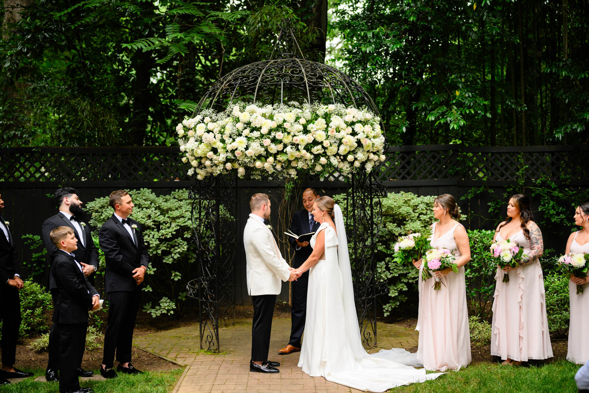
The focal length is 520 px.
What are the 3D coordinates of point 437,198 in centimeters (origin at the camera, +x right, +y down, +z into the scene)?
(155, 2, 561)

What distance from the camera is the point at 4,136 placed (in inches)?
341

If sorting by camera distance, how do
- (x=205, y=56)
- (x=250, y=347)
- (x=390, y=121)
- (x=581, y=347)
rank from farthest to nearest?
(x=390, y=121) → (x=205, y=56) → (x=250, y=347) → (x=581, y=347)

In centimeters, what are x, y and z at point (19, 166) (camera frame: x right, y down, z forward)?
(-446, -49, 839)

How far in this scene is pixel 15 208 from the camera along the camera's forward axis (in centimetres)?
832

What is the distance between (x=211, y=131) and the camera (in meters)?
5.74

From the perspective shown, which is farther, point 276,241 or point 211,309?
point 276,241

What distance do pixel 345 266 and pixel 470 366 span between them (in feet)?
5.57

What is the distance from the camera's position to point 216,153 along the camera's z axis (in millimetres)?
5715

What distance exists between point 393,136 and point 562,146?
13.3 ft

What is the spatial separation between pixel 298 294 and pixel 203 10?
17.6ft

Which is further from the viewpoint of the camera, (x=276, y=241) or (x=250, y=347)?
(x=276, y=241)

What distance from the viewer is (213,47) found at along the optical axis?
9055mm

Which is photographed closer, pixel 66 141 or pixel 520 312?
pixel 520 312

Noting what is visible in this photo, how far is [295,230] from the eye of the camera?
674 cm

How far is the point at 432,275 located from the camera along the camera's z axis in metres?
5.45

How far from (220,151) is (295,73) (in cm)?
160

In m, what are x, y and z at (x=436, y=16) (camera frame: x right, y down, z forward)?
(2.43, -3.08, 8.85)

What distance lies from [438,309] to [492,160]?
13.1 ft

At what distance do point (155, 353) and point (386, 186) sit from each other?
4388 mm

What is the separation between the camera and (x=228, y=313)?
8320mm

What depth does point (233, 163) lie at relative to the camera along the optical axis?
5738 mm

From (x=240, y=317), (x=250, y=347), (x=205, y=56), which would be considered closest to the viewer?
(x=250, y=347)
